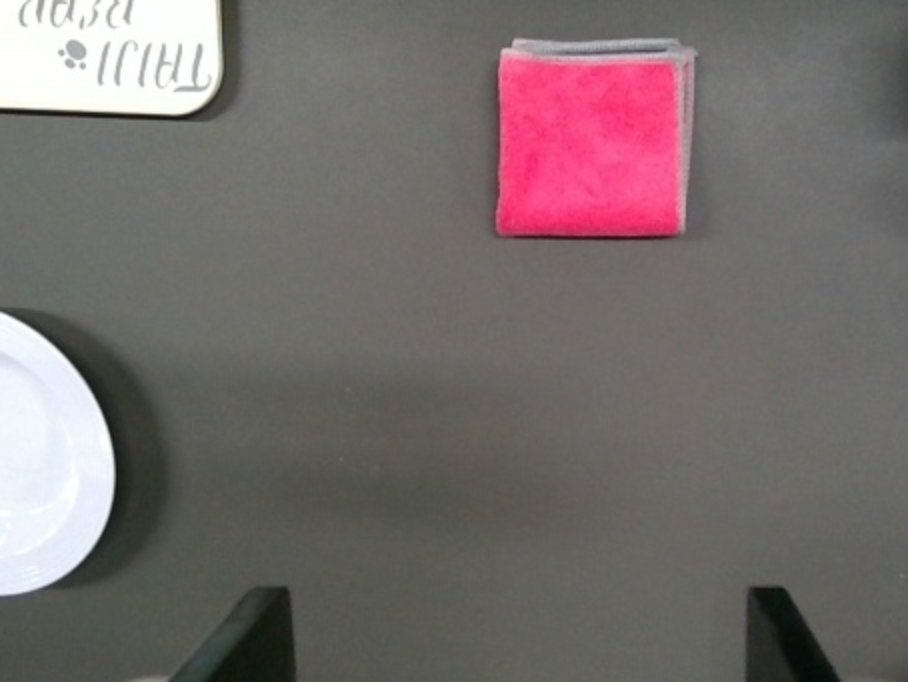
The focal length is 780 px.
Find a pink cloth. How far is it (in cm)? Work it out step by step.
Position in the image: (597, 113)
Edge pixels: (594, 237), (597, 43)
Span in the image = √((597 − 594)² + (237 − 43)²) = 194 px
Physical span ≈ 12.0 cm
Distance from the camera = focal length × physical span ÷ span in the image = 780 × 12.0 ÷ 194 = 48.2 cm
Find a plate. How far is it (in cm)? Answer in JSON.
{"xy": [11, 437], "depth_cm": 56.0}
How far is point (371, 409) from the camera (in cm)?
54.6
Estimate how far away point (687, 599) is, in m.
0.554
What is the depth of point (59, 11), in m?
0.509
